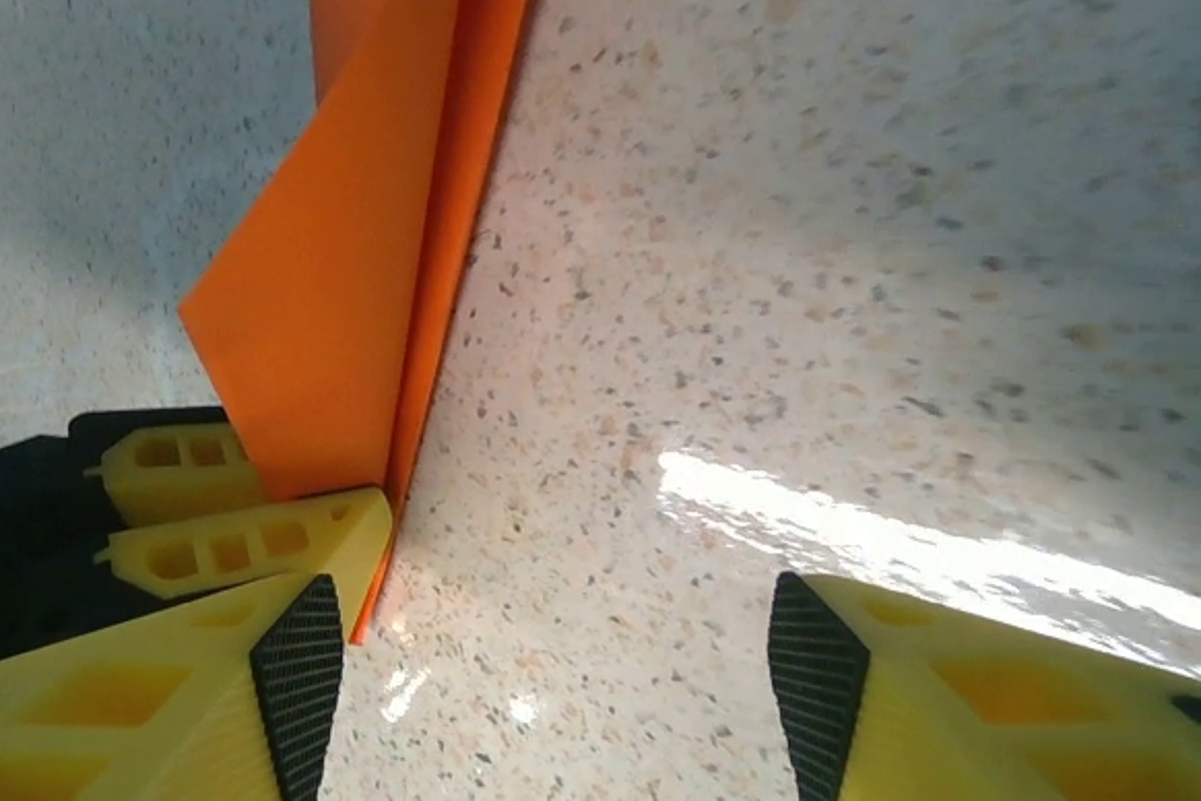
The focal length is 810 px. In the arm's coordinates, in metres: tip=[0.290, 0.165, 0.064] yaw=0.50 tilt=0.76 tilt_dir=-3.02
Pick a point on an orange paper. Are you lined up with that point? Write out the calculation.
Orange paper: pixel (318, 316)
Going straight down, the gripper lands at: (783, 468)
Offset right in the picture ≈ -0.079 m
Offset up in the picture ≈ 0.022 m
Picture right, in the arm's axes = (cos(yaw), sin(yaw)) = (cos(0.50), sin(0.50)) = (0.878, 0.479)
Picture up, in the arm's axes = (-sin(yaw), cos(yaw)) = (-0.479, 0.878)
Move = offset right × picture right + offset up × picture up = -0.079 × (0.878, 0.479) + 0.022 × (-0.479, 0.878) = (-0.080, -0.019) m
Target = tip + move = (0.290, 0.165) + (-0.080, -0.019) = (0.210, 0.146) m
Distance to move = √((-0.080)² + (-0.019)²) = 0.082 m
Lined up (within 0.02 m)? 0.082 ≥ 0.02, so no
